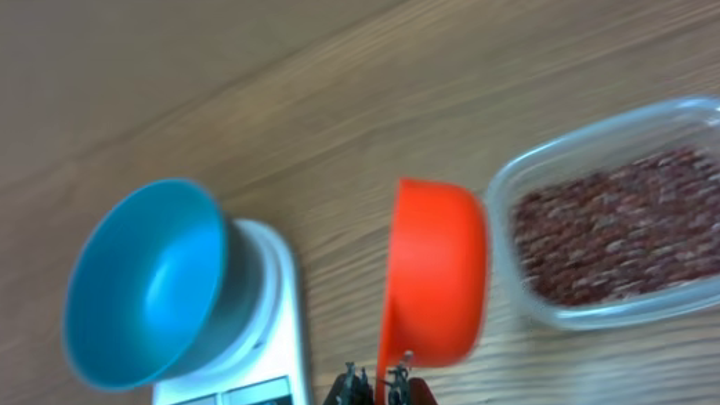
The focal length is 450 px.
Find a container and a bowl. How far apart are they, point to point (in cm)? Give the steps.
Container: pixel (711, 125), depth ≈ 26.0 cm
Bowl: pixel (165, 285), depth ≈ 41.8 cm
Offset in the image plane ≈ 41.5 cm
Depth offset = 41.8 - 26.0 = 15.8 cm
Total distance = sqrt(offset in the image plane^2 + depth offset^2) = sqrt(41.5^2 + 15.8^2) = 44.4 cm
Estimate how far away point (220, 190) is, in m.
0.498
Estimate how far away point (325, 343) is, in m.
0.380
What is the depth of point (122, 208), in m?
0.384
